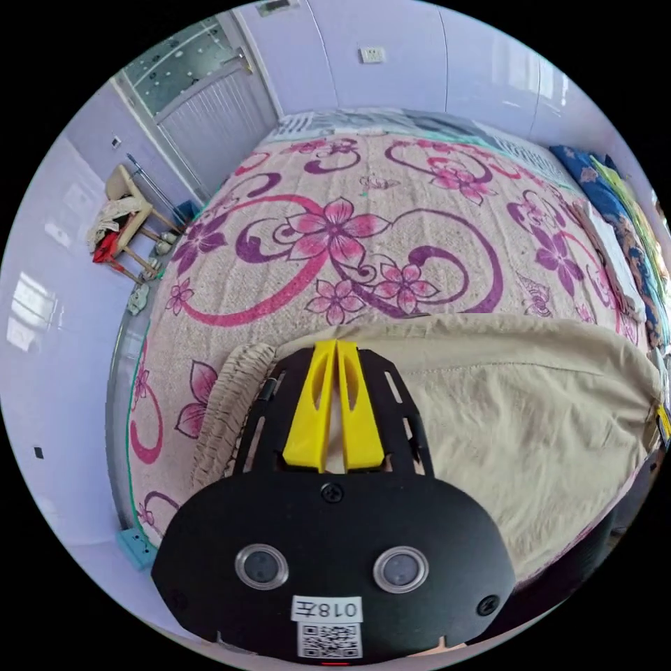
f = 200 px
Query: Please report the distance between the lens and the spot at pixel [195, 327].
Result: Around 27.1 cm.
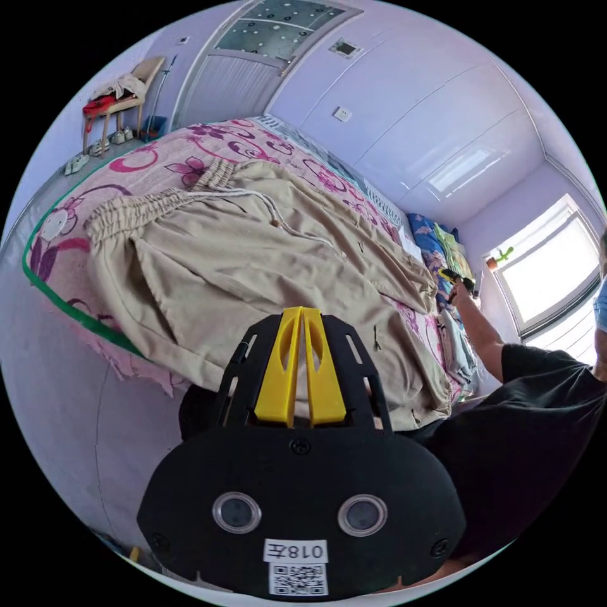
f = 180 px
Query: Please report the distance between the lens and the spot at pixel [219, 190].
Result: Around 28.9 cm.
